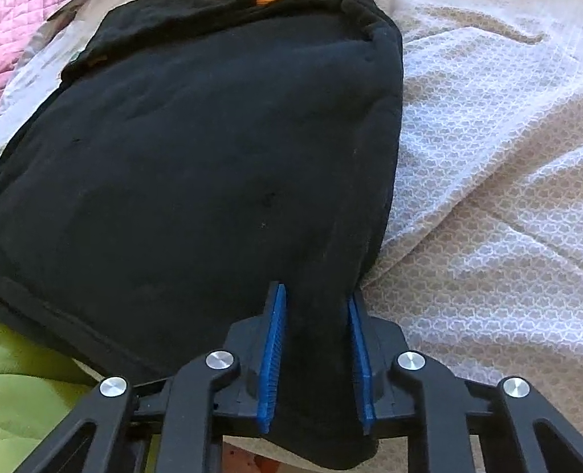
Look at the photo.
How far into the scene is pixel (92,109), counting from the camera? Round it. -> around 25 centimeters
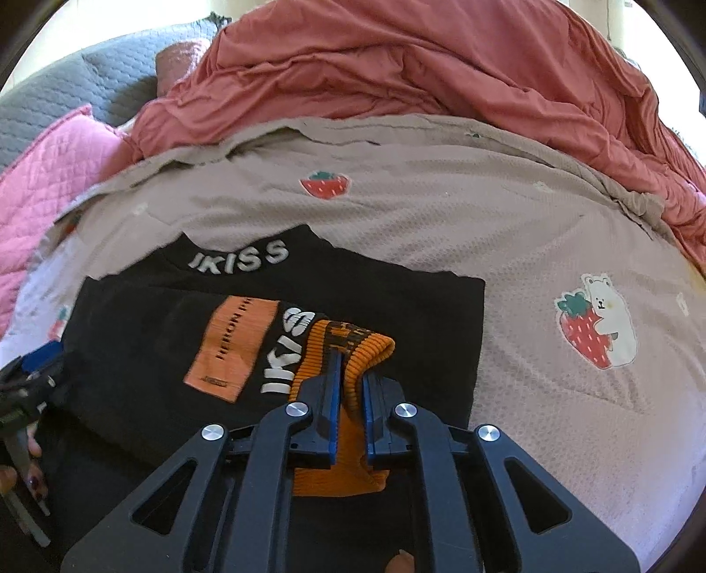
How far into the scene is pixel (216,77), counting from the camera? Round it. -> around 35 centimeters
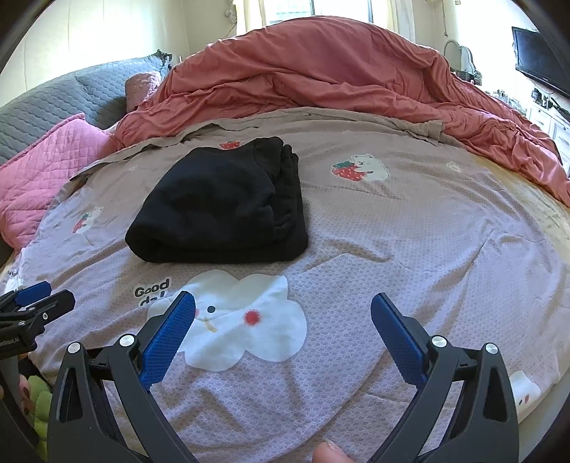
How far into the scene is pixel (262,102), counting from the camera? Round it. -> around 60 centimeters
